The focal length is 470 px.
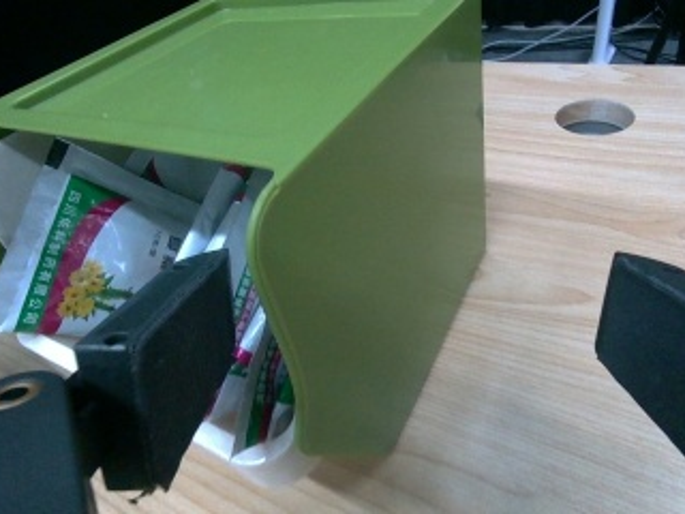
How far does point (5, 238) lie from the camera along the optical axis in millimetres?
169

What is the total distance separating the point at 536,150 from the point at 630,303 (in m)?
0.237

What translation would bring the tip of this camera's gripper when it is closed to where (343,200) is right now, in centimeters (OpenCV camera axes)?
(-1.5, -2.0, -0.3)

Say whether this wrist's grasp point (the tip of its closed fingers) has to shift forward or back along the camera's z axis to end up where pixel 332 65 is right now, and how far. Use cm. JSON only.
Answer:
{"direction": "forward", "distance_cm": 2.5}

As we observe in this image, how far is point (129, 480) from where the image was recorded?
0.221 feet

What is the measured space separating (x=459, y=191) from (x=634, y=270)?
0.104 meters

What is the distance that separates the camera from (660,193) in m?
0.241

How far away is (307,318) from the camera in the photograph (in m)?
0.104

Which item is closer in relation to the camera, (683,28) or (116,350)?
(116,350)

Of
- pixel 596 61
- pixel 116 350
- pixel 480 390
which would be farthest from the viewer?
pixel 596 61

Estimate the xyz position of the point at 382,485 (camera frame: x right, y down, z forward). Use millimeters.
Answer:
(15, 83, 168)

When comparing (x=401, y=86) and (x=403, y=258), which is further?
(x=403, y=258)

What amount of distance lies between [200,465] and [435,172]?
14.8 centimetres

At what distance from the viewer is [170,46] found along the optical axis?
0.192 meters

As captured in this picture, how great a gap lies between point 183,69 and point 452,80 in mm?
93

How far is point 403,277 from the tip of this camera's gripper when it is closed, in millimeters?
37

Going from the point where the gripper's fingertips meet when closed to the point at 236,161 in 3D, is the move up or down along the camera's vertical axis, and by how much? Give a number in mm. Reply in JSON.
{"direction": "up", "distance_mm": 26}

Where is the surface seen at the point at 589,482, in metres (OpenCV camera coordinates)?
(0.084, 0.077, 0.152)

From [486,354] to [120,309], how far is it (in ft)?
0.525

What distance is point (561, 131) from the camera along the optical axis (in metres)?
0.302

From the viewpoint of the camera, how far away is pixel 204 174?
19.0 cm

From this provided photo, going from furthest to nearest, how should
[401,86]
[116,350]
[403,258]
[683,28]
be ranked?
[683,28] → [403,258] → [401,86] → [116,350]

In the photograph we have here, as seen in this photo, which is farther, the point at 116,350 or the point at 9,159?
the point at 9,159

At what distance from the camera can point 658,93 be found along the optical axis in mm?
312

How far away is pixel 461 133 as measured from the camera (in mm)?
171

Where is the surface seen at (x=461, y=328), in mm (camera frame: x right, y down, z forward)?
(54, 33, 209)

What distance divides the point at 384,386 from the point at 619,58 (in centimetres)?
191.9
